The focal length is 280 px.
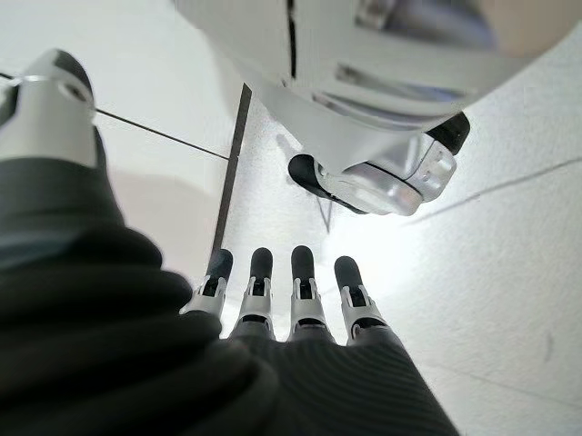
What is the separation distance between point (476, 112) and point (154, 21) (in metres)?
0.541

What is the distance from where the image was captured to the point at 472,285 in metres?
0.532

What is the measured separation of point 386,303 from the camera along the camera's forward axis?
558mm

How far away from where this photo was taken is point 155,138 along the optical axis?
1.145 ft

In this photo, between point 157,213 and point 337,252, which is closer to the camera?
point 157,213

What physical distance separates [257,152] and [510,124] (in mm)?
455

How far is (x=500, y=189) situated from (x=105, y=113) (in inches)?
24.38

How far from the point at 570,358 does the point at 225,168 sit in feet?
2.243

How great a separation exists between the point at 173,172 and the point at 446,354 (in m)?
0.579

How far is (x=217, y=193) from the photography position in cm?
53.9

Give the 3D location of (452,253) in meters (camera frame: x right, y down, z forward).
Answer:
(0.333, 0.097, 0.538)

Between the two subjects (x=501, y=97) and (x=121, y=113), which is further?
(x=501, y=97)

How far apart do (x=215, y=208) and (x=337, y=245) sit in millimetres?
253

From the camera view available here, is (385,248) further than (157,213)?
Yes

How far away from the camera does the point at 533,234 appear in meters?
0.511

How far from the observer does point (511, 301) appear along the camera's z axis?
0.518m

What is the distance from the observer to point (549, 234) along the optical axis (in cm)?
50.5

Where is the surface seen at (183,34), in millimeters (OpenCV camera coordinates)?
(-108, -205, 357)

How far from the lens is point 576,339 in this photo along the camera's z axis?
494 mm

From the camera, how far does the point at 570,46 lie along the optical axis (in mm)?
504

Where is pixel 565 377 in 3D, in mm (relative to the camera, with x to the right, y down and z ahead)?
(501, 301, 497)
